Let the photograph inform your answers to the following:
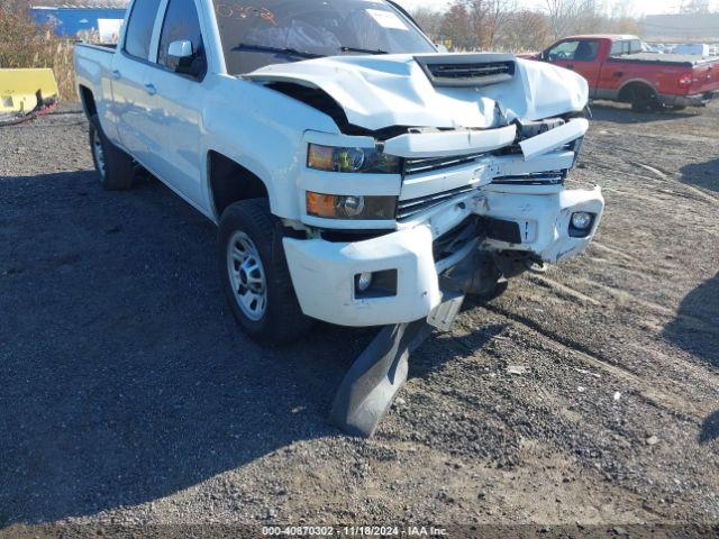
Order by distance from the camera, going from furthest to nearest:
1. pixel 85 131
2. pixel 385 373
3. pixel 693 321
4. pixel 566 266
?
pixel 85 131, pixel 566 266, pixel 693 321, pixel 385 373

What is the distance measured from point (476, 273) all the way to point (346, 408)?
3.91 feet

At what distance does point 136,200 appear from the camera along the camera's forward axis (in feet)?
22.0

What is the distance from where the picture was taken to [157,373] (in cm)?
355

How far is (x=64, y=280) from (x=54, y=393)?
5.41ft

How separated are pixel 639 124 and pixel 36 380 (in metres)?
12.6

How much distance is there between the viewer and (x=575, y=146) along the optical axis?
394 centimetres

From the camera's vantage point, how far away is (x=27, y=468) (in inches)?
111

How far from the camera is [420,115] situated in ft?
10.1

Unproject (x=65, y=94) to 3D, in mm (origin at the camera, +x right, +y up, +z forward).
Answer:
(-7084, 4212, 15023)

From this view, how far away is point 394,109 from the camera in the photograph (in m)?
2.99

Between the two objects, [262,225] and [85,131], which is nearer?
[262,225]

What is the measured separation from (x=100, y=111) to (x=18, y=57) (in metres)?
10.8

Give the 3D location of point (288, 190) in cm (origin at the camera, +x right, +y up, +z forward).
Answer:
(-36, 39, 311)

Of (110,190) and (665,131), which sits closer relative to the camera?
(110,190)

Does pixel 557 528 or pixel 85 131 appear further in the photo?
pixel 85 131

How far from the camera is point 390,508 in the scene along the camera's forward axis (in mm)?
2639

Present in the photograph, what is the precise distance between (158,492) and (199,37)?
9.68 ft

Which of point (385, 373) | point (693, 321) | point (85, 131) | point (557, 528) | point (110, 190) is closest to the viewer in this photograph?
point (557, 528)

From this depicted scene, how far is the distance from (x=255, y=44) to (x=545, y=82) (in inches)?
75.4

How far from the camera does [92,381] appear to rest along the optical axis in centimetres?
347

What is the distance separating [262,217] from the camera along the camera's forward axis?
3.49 metres

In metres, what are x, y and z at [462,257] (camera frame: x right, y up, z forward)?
(0.60, 0.07, 3.61)
